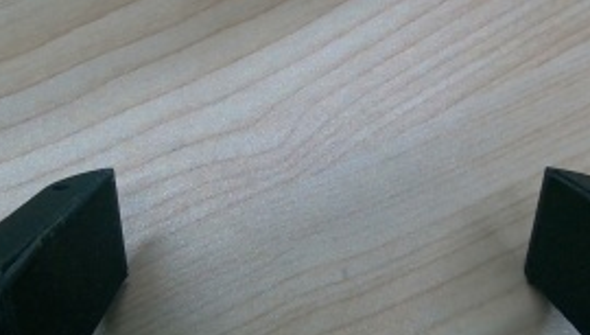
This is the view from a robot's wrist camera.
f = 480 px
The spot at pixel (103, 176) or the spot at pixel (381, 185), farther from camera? spot at pixel (381, 185)
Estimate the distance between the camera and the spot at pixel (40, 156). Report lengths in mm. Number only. 128
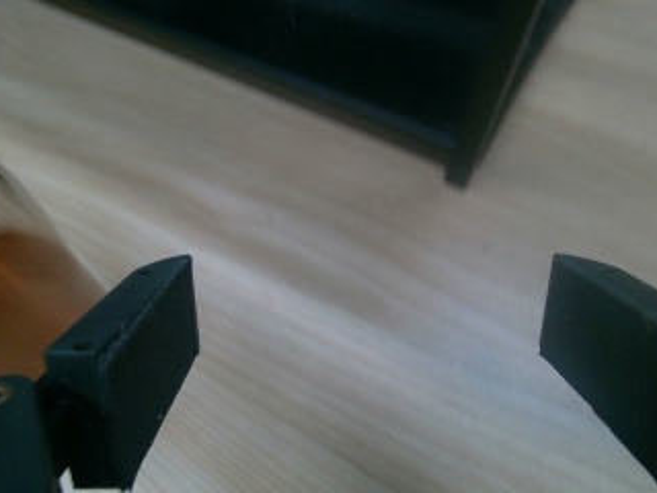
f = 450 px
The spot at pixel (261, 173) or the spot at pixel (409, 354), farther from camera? spot at pixel (261, 173)
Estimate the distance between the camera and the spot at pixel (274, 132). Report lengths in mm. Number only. 212
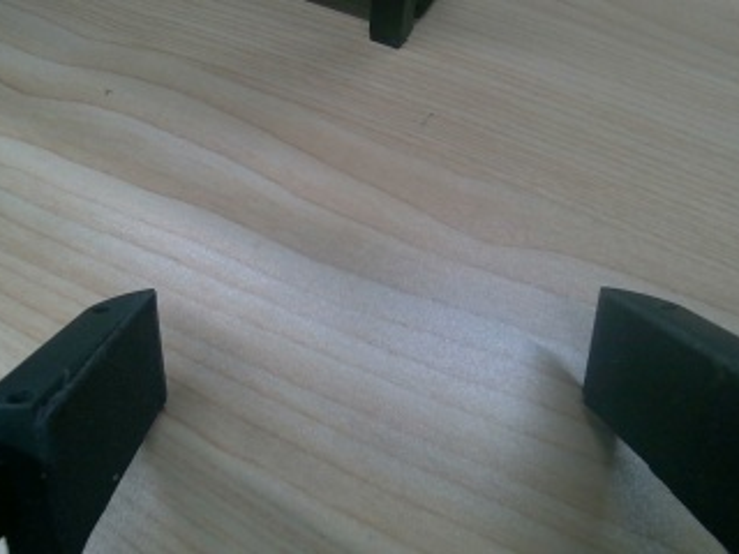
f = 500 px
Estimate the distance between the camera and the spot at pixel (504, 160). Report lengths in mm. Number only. 129
